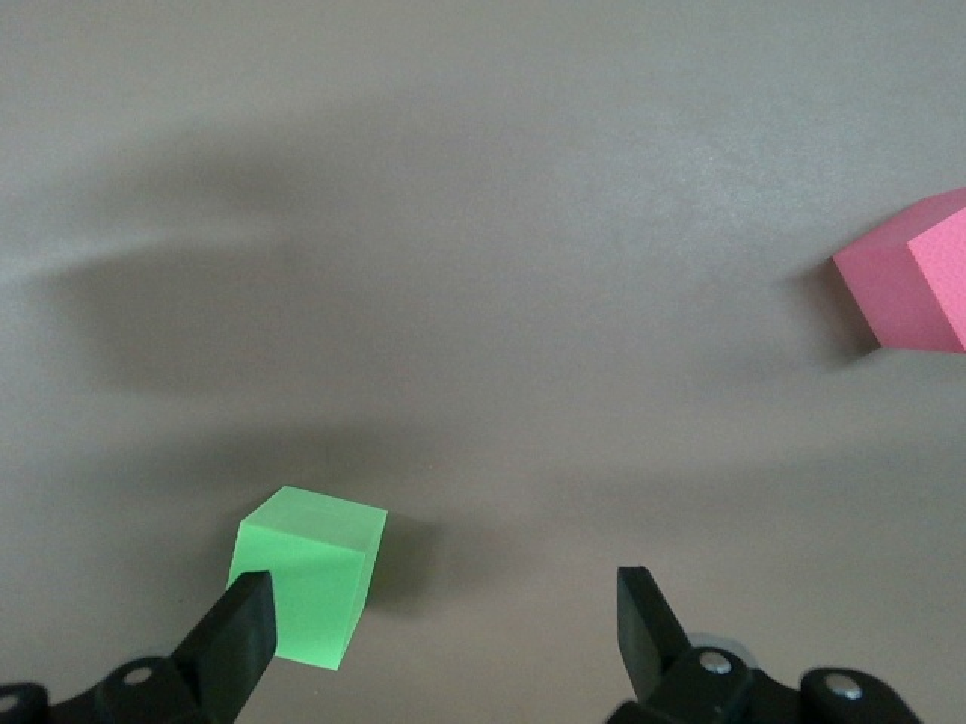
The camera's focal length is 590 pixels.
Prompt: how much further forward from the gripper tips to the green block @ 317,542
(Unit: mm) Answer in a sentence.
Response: To be level with the green block @ 317,542, the gripper must still advance 78 mm.

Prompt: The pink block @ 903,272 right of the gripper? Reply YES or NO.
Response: YES.

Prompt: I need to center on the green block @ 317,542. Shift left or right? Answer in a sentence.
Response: With respect to the fingers, the green block @ 317,542 is located on the left.

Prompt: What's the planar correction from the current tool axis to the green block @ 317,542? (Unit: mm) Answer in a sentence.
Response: The alignment correction needed for the green block @ 317,542 in the gripper frame is 59 mm left and 24 mm down.

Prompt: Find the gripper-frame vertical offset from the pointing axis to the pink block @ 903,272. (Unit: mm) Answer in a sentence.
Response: The gripper's vertical error to the pink block @ 903,272, expressed in its own frame, is 90 mm up.

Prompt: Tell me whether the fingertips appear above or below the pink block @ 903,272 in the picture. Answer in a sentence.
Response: The fingertips appear below the pink block @ 903,272 in the picture.

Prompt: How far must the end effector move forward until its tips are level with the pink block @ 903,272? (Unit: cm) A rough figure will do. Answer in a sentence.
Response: The approach depth from the fingertips to the pink block @ 903,272 is about 12 cm.

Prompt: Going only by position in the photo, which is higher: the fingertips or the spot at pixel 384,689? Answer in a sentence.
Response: In the photo, the fingertips appear higher than the spot at pixel 384,689.

